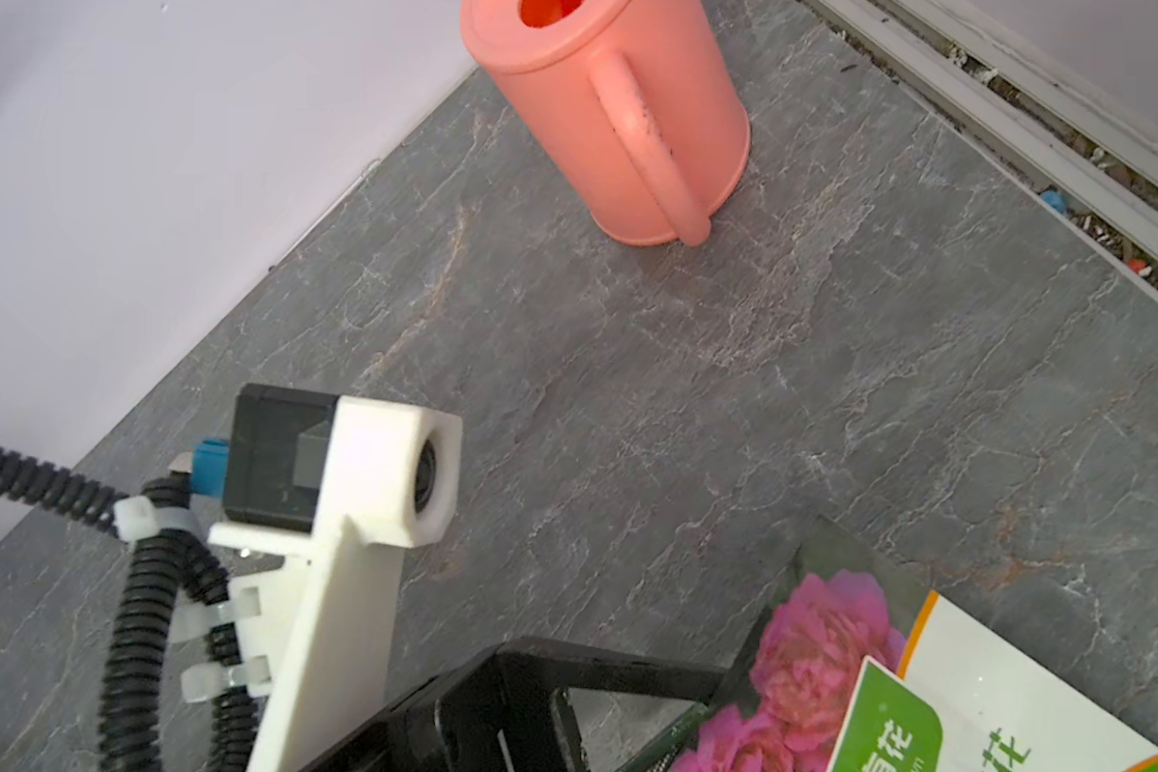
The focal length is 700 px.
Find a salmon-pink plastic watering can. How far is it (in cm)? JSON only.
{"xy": [587, 33], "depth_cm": 26.0}
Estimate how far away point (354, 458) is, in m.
0.131
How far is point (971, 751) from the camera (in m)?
0.192
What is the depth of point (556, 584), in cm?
32.9
